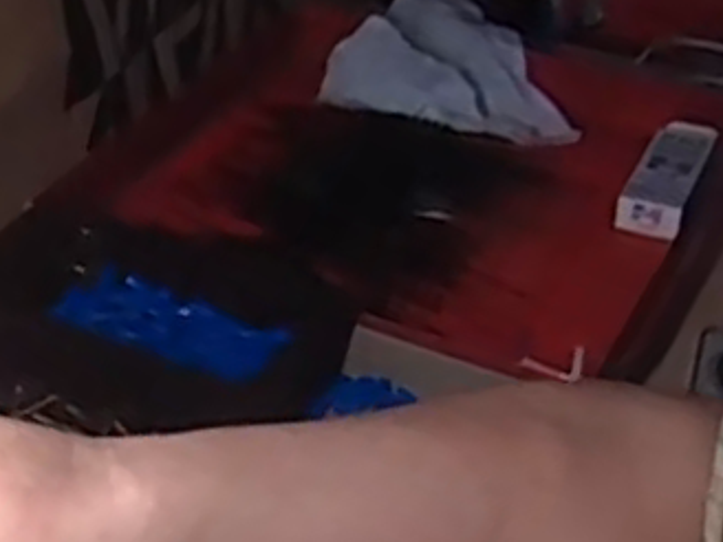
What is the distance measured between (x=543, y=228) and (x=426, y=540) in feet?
1.750

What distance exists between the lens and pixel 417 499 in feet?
1.128

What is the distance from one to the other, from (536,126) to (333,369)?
1.029 feet

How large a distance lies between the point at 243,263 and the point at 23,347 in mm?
144

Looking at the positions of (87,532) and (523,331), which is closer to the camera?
(87,532)

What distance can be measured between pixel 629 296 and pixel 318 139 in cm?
23.9

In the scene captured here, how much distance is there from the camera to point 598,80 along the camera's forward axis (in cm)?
103.1

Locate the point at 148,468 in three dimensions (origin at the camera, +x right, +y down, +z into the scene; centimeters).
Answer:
(-4.6, 4.3, 29.7)

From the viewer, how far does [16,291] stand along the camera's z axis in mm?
714

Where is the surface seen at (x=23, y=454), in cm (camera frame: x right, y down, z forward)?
(-7.0, 3.8, 28.1)

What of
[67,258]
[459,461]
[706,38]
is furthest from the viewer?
[706,38]

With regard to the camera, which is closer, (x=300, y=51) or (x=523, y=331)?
(x=523, y=331)

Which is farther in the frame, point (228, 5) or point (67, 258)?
point (228, 5)

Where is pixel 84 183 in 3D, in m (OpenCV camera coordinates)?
(-0.162, -0.051, 0.797)

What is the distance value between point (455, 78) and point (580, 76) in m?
0.136

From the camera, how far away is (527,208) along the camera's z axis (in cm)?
88.0

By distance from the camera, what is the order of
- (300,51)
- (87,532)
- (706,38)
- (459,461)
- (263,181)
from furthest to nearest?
(706,38), (300,51), (263,181), (459,461), (87,532)

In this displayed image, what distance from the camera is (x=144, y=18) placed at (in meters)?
0.831

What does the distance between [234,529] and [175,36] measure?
2.019 feet

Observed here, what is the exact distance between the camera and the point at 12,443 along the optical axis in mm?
281

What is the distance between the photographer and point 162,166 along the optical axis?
2.817ft

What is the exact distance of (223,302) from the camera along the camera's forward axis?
0.748 meters

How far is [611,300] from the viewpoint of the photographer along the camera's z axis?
2.716ft
